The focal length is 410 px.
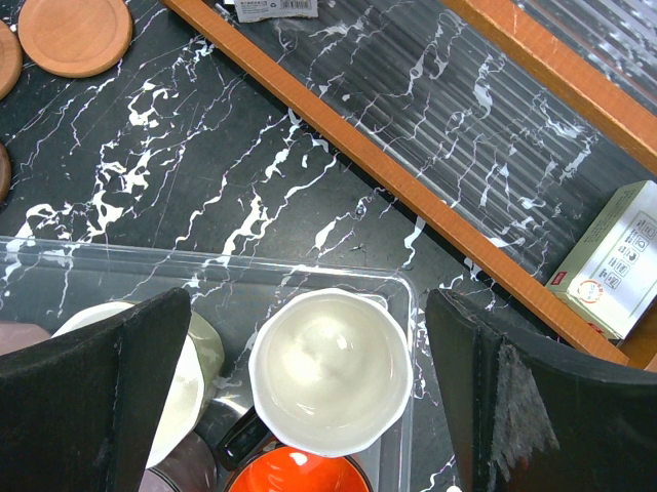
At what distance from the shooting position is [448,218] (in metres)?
0.312

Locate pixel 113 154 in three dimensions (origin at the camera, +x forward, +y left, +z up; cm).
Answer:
(32.7, 17.6, 7.8)

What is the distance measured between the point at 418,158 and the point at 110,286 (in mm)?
270

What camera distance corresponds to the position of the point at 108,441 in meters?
0.091

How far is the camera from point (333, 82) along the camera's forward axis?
347 mm

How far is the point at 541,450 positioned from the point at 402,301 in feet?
0.805

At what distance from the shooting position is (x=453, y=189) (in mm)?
341

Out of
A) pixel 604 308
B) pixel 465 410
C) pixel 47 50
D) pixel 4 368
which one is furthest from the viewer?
pixel 47 50

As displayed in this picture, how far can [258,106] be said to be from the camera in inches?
13.42

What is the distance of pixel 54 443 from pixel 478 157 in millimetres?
347

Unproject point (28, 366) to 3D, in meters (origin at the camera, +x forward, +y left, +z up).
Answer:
(0.073, 0.055, -0.021)

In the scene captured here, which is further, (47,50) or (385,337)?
(47,50)

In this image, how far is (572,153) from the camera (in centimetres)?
35.2

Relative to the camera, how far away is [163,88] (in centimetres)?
33.8

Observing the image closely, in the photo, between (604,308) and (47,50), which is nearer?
(604,308)

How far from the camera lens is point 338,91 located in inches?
13.64

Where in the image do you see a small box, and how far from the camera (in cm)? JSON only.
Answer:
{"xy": [616, 261], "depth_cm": 29.6}

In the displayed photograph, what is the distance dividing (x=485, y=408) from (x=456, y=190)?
26.8cm
